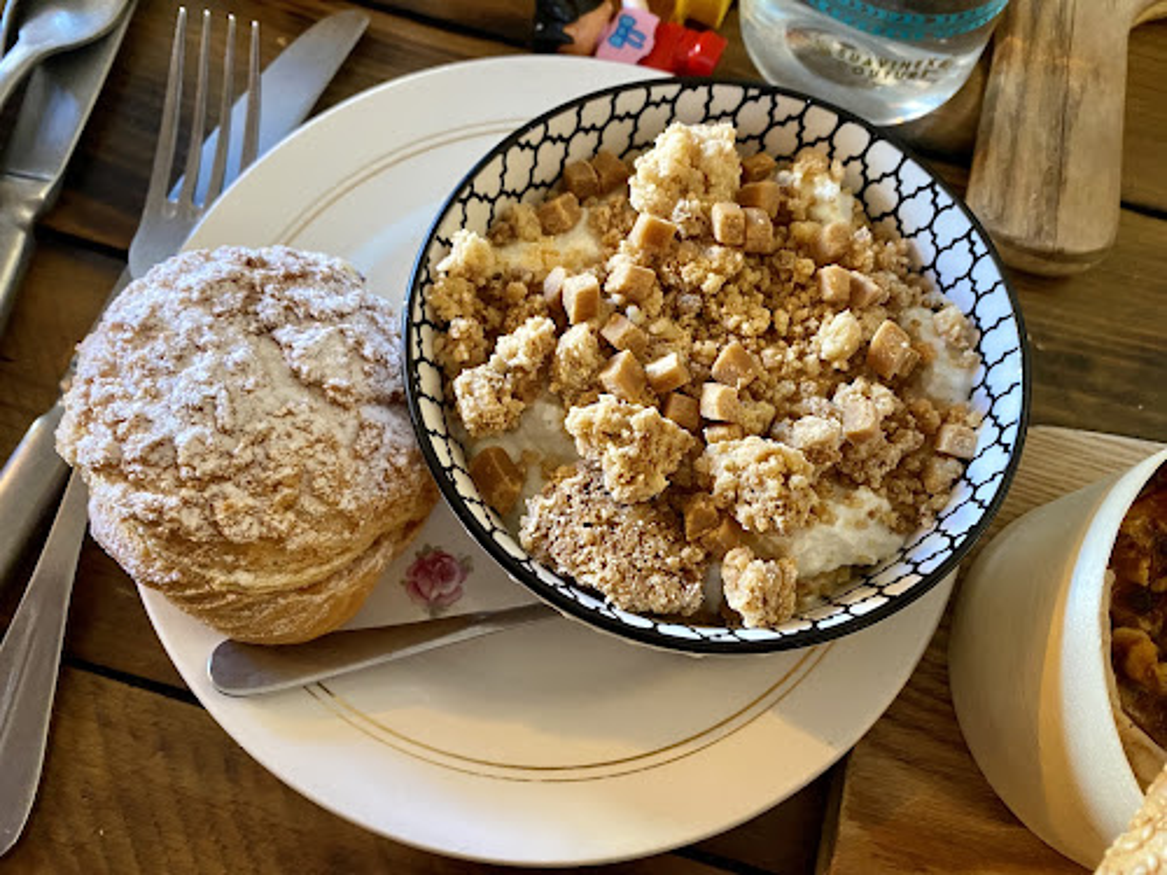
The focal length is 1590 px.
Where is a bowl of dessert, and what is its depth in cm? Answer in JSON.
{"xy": [713, 365], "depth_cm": 39.1}
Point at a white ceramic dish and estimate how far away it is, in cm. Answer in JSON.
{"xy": [514, 689], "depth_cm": 40.2}
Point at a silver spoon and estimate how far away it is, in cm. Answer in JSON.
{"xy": [353, 652], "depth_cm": 39.4}
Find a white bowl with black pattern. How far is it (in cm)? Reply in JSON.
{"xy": [881, 201], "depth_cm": 41.9}
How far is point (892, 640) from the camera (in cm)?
40.1
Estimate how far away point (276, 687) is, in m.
0.386
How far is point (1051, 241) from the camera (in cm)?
45.2
